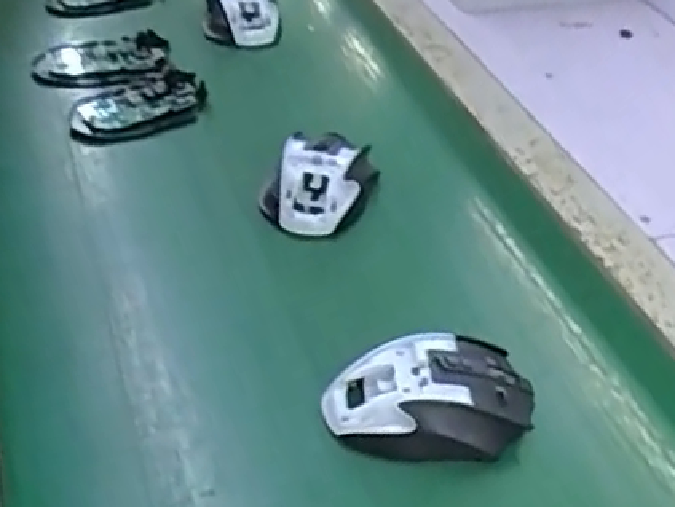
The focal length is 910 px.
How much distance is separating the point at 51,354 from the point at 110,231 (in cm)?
13.7

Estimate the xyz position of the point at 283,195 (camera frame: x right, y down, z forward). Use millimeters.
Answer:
(-38, -40, 642)

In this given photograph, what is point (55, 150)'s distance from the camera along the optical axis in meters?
0.719

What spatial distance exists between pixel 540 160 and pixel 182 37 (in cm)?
35.8

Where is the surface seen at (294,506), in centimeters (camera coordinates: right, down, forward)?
(-2.2, 13.0, 46.1)

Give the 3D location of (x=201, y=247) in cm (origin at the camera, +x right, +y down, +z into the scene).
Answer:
(-9.3, -0.3, 62.6)

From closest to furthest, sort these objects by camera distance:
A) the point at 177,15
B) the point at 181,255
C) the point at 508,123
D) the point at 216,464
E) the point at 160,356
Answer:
the point at 216,464
the point at 160,356
the point at 181,255
the point at 508,123
the point at 177,15

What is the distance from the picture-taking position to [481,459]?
19.35 inches

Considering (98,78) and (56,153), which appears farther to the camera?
(98,78)

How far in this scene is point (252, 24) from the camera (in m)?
0.878

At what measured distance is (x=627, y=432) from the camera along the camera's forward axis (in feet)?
1.678

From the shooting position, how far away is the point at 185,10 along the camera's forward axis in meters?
0.948

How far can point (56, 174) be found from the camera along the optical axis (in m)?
0.699

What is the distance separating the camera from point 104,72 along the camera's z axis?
31.82 inches

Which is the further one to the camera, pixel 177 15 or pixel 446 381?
pixel 177 15

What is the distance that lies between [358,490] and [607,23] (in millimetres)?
683

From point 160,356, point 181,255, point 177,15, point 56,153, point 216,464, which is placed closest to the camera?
point 216,464

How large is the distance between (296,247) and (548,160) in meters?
0.237

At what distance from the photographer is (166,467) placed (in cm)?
47.4

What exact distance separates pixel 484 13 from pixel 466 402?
628 mm

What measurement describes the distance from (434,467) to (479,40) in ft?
2.160

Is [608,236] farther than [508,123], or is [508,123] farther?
[508,123]

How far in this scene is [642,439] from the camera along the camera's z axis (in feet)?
1.674
